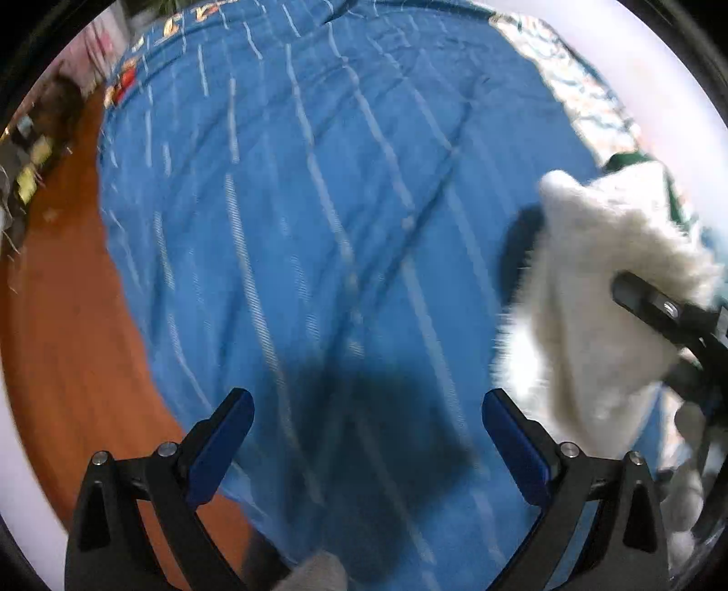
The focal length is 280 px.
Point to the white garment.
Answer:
(600, 282)

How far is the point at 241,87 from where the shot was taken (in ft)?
0.49

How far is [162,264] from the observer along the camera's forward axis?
142mm

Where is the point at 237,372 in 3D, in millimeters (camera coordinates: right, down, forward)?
(-67, 32, 133)

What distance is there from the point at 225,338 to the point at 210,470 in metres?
0.08

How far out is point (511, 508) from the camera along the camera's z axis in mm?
137

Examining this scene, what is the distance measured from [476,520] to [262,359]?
16.9 centimetres

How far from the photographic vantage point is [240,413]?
91 millimetres

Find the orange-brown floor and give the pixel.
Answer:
(59,328)

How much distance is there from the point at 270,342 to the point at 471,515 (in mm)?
164

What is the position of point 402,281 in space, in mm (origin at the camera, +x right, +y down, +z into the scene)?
(20, -16, 150)

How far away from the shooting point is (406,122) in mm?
170

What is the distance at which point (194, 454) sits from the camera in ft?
0.20

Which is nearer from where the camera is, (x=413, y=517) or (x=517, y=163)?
(x=413, y=517)

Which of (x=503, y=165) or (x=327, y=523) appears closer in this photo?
(x=327, y=523)

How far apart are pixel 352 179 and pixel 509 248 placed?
11.0 cm

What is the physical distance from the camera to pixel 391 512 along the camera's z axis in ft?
0.43

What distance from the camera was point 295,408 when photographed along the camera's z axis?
132 mm

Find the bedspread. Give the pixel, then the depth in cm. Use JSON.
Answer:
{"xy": [318, 204], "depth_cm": 14.8}
